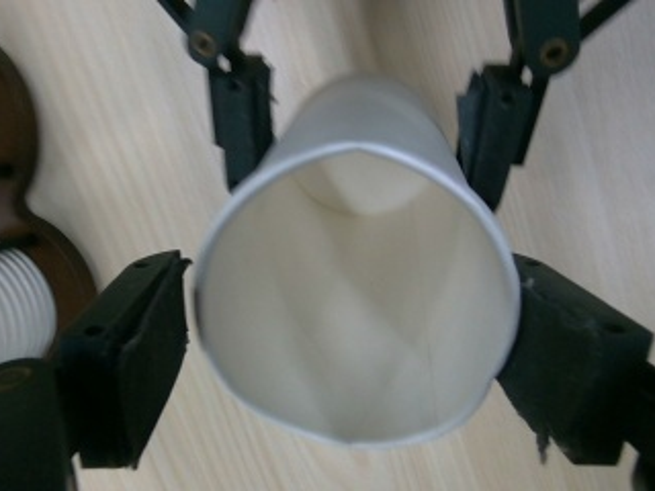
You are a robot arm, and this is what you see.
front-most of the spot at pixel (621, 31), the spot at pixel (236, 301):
the spot at pixel (236, 301)
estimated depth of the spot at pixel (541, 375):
7.1 centimetres
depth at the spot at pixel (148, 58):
20.2 centimetres
